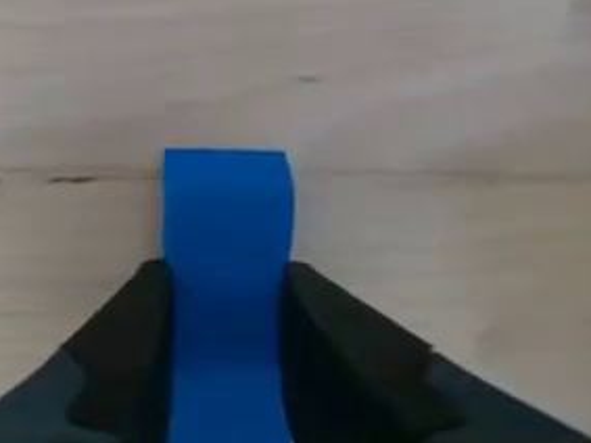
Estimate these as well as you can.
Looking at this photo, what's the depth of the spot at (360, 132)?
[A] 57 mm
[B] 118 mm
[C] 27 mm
B
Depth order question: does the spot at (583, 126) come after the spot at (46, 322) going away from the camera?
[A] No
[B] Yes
B
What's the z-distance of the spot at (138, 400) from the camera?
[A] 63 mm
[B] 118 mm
A
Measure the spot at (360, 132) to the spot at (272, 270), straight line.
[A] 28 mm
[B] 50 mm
A
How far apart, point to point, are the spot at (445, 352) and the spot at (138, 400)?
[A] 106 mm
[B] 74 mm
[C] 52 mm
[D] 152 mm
B
